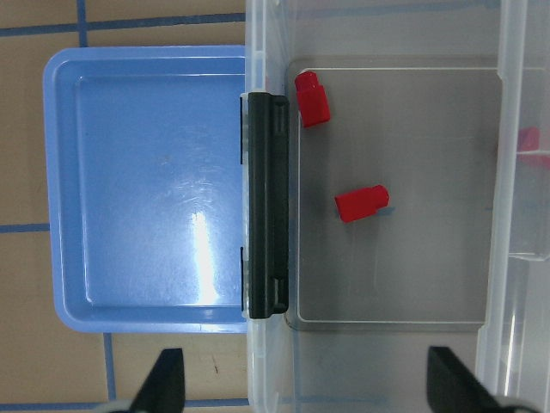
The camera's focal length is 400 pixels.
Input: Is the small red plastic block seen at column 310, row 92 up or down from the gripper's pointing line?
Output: up
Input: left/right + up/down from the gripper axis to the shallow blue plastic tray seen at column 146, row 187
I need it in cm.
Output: 17.3 cm to the left; 4.8 cm up
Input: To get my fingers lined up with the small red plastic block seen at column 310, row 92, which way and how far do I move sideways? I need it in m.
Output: 0.024 m to the right
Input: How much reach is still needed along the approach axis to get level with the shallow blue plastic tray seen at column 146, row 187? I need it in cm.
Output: approximately 33.4 cm
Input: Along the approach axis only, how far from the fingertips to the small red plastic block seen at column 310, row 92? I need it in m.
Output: approximately 0.292 m
